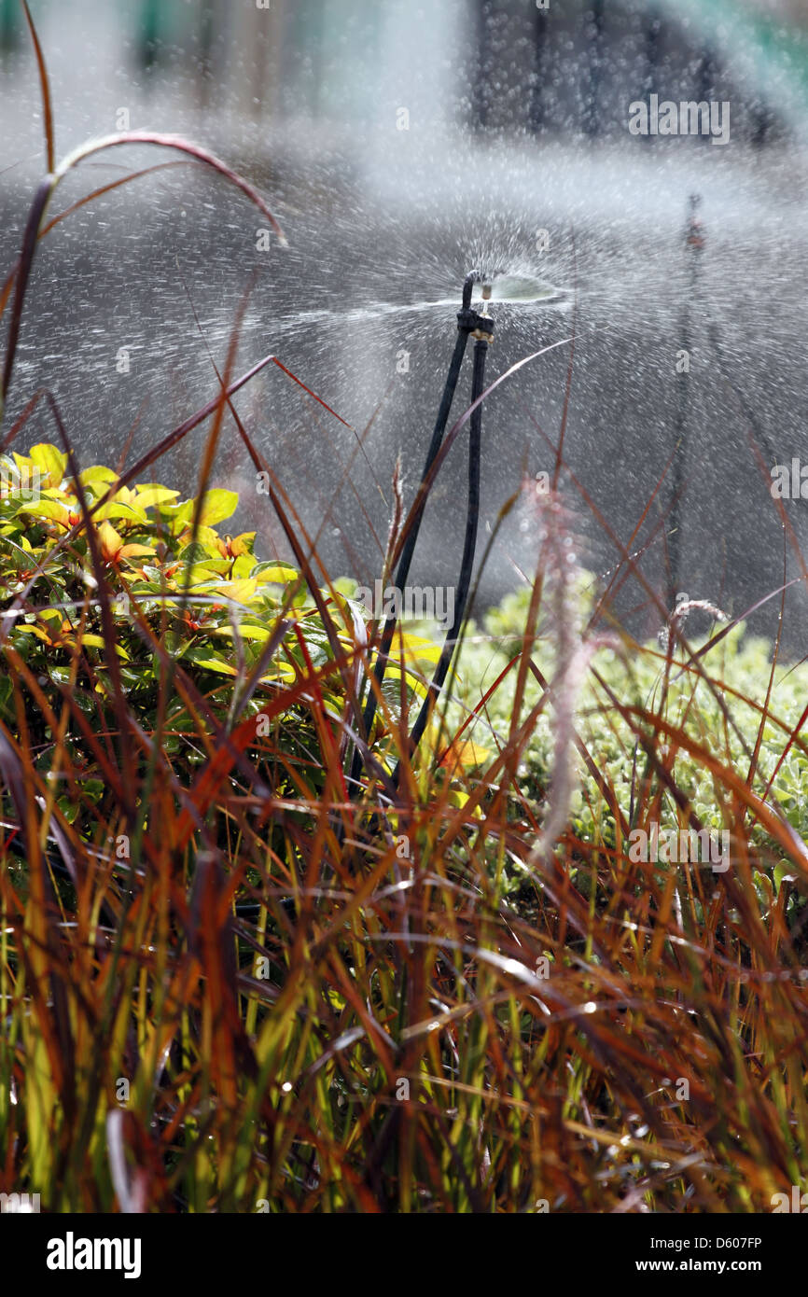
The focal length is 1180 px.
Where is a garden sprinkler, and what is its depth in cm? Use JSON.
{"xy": [482, 341], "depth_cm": 68.7}
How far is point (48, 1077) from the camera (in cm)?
44.6
